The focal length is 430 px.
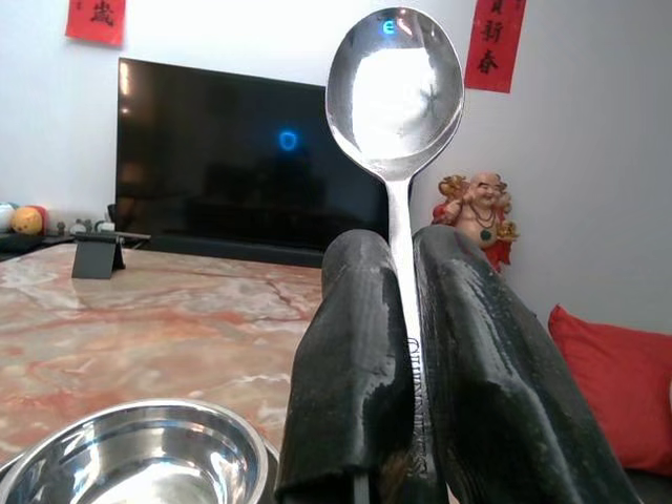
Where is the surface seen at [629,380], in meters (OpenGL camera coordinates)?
(0.614, -0.277, -0.871)

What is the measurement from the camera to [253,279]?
84.3 cm

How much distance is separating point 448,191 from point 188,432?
4.564ft

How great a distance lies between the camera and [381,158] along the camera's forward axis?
11.8 centimetres

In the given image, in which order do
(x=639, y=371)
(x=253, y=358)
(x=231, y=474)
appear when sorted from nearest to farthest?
(x=231, y=474), (x=253, y=358), (x=639, y=371)

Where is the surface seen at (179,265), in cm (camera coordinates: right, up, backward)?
(-32.4, -3.8, -88.7)

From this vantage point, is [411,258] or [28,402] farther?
[28,402]

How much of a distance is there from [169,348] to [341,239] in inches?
19.12

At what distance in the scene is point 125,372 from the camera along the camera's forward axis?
1.476 ft

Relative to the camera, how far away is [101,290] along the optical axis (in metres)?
0.687

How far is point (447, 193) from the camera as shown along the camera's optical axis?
61.26 inches

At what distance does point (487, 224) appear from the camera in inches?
59.59

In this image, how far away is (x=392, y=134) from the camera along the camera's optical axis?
0.391ft

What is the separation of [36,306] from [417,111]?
2.165 feet

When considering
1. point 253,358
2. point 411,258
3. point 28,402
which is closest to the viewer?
point 411,258

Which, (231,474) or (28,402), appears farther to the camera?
(28,402)

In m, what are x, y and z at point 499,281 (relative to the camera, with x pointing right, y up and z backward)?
(0.028, -0.006, -0.070)

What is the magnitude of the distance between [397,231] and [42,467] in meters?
0.280

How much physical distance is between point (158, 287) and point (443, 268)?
0.740 meters

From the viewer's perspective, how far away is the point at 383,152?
11.8cm

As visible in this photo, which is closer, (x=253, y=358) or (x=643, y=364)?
(x=253, y=358)

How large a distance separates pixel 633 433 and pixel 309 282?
0.709 m

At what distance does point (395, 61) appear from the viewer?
121mm
